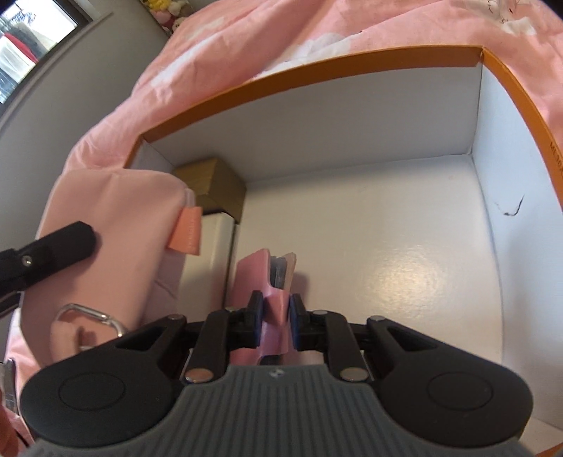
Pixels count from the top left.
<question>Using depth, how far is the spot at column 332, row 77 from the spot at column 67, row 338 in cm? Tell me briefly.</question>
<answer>Looks like 21.3 cm.</answer>
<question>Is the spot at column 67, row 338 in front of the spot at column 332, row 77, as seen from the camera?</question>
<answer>Yes.</answer>
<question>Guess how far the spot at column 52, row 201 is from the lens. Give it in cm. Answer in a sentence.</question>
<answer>I'd estimate 10.3 cm.</answer>
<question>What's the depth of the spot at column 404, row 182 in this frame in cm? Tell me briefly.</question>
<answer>Approximately 21.1 cm.</answer>
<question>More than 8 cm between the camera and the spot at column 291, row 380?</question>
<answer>No.</answer>
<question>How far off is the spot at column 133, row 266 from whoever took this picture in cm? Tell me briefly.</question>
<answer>Roughly 10.9 cm.</answer>
